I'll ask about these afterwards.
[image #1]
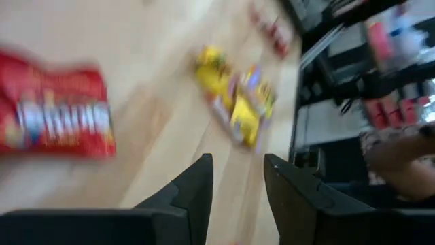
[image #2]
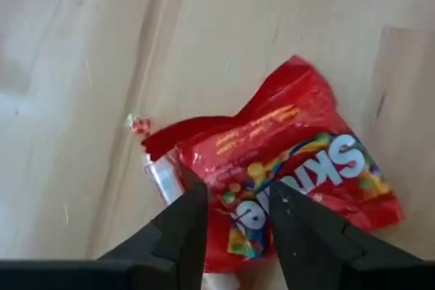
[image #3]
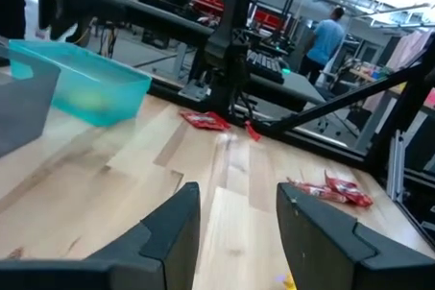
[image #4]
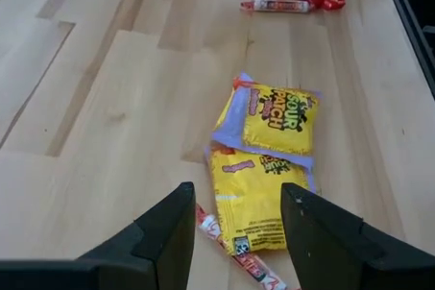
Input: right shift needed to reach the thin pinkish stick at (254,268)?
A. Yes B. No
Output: A
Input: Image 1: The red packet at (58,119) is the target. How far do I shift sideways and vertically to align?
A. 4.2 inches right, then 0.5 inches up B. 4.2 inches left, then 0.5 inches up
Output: B
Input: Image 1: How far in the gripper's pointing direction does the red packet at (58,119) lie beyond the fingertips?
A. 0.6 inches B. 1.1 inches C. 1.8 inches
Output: B
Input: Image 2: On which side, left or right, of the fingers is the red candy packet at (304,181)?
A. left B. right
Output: B
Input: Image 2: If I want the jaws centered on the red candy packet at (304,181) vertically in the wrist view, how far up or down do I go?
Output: 0.2 inches up.
